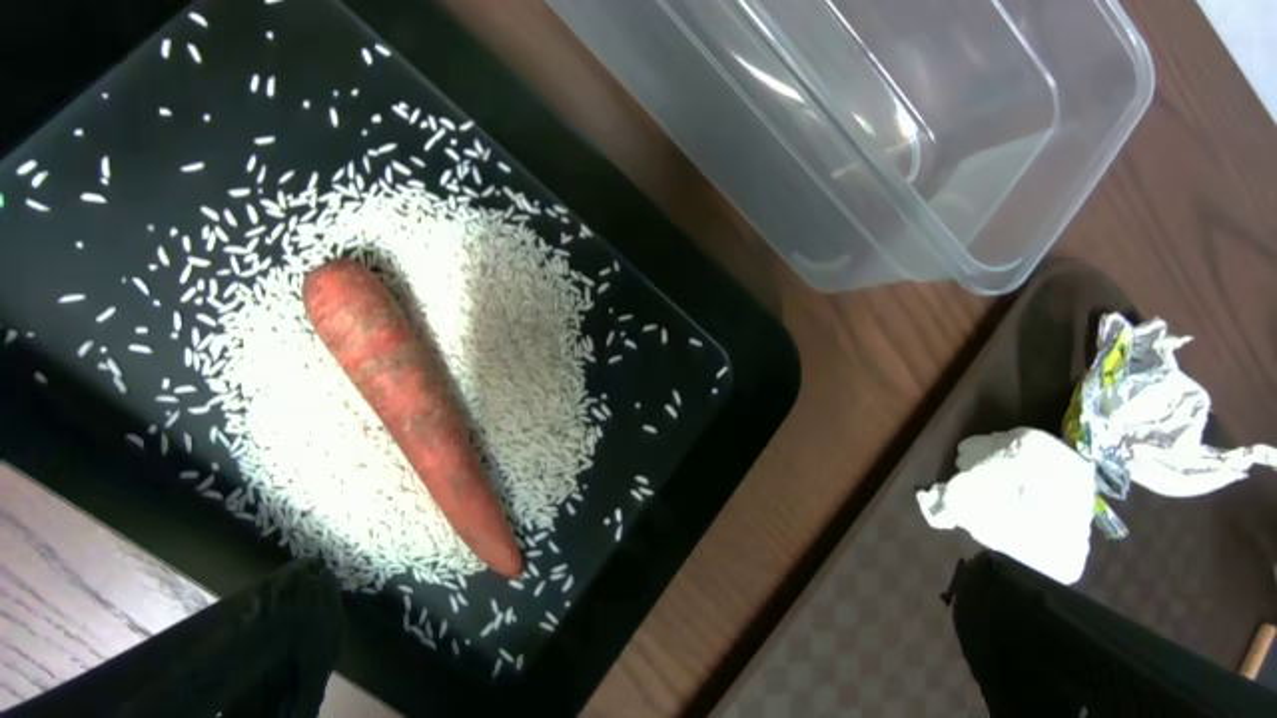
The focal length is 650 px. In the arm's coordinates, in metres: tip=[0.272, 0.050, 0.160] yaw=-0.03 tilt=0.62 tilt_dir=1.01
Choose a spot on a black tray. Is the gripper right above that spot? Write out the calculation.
Black tray: pixel (60, 445)
Going straight down, the gripper lands at: (493, 473)
Gap right in the picture: about -0.133 m
Gap up in the picture: about 0.012 m
Picture right, in the arm's axes = (cos(yaw), sin(yaw)) = (cos(-0.03), sin(-0.03)) = (1.000, -0.030)
Picture up, in the arm's axes = (-sin(yaw), cos(yaw)) = (0.030, 1.000)
Move = gap right * picture right + gap up * picture up = -0.133 * (1.000, -0.030) + 0.012 * (0.030, 1.000) = (-0.133, 0.016) m
Goal = tip + move = (0.272, 0.050) + (-0.133, 0.016) = (0.139, 0.066) m
Distance to move = sqrt((-0.133)^2 + 0.016^2) = 0.134 m
Lined up (within 0.02 m)? 0.134 >= 0.02, so no
